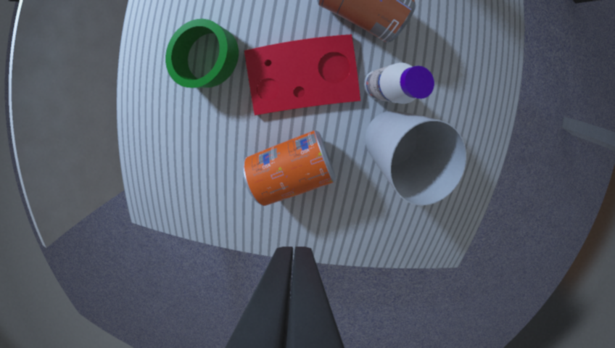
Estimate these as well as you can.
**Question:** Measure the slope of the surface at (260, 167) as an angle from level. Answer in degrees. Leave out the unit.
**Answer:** 38

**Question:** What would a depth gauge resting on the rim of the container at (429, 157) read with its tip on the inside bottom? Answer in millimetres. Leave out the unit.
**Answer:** 125

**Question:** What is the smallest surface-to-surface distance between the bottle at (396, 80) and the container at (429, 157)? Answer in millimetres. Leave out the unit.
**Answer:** 15

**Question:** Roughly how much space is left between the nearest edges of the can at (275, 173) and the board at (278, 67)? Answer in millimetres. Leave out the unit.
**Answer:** 35

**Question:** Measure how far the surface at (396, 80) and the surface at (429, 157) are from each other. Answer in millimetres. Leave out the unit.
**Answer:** 139

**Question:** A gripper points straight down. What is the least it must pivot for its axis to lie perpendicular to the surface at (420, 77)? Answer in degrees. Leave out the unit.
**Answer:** 0

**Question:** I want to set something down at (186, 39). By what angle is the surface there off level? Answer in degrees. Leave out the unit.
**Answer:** 90

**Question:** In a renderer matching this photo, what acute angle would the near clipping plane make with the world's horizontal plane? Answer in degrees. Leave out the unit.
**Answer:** 20

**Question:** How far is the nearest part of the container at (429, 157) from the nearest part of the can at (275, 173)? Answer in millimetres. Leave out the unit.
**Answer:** 55

